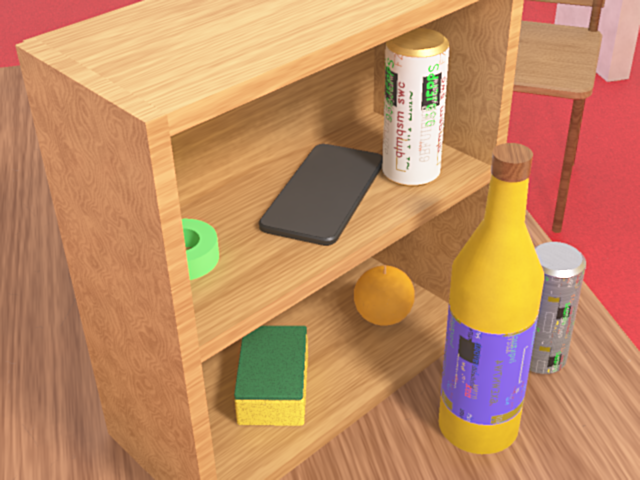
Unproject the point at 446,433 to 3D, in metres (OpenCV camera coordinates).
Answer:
(0.119, 0.182, 0.837)

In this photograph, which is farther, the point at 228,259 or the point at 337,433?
the point at 337,433

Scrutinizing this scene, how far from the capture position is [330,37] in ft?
2.03

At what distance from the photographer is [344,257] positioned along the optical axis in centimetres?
73.0

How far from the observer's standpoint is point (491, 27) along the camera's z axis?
76.8 centimetres

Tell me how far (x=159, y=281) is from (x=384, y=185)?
0.911 ft

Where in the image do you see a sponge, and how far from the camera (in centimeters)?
[272, 376], 83.3 centimeters

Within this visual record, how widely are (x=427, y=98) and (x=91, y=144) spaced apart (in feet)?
0.98

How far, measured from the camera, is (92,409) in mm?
879

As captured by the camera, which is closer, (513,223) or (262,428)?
(513,223)

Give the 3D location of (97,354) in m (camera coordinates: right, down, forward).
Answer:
(-0.193, 0.100, 0.776)

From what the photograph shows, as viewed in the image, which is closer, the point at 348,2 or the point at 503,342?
the point at 348,2

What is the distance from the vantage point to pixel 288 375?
2.734ft

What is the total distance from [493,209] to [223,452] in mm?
333

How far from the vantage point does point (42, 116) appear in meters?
0.64

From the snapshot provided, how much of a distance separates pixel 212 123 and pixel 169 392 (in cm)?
23.8

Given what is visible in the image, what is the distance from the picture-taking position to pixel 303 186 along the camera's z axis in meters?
0.80

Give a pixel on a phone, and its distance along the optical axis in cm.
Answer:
[322,195], 78.9 cm

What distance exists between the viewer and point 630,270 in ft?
8.01
